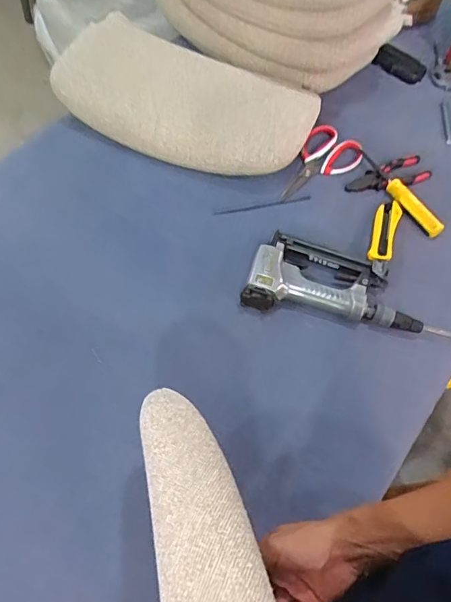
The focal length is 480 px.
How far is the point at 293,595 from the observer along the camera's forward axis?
47.4 centimetres

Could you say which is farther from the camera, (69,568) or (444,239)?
(444,239)

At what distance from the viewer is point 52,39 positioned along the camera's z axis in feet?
6.209

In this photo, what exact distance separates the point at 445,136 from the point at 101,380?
757 millimetres

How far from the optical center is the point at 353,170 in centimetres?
83.9

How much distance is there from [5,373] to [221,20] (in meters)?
0.732

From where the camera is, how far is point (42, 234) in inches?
27.95

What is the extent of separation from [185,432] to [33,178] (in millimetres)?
562

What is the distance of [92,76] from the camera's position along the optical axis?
833mm

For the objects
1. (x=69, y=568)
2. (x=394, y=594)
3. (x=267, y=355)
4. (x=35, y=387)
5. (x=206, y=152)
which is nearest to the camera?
(x=394, y=594)

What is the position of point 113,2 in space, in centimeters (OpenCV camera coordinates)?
(-35.0, -92.7, 155.4)

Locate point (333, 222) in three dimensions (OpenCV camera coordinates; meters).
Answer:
(0.176, -0.126, 0.802)

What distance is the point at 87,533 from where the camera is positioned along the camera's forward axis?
51.9 cm

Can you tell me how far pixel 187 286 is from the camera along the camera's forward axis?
69.6 cm

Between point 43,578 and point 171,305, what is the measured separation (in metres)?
0.364

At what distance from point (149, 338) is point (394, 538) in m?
0.382

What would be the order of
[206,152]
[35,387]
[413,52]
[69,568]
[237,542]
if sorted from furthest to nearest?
[413,52]
[206,152]
[35,387]
[69,568]
[237,542]

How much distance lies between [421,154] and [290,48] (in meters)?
0.294

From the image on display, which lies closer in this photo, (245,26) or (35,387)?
(35,387)

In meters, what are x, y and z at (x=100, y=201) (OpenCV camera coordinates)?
(-0.195, -0.155, 0.757)

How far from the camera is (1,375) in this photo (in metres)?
0.609

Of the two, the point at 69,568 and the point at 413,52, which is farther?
the point at 413,52

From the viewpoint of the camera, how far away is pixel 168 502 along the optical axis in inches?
12.37
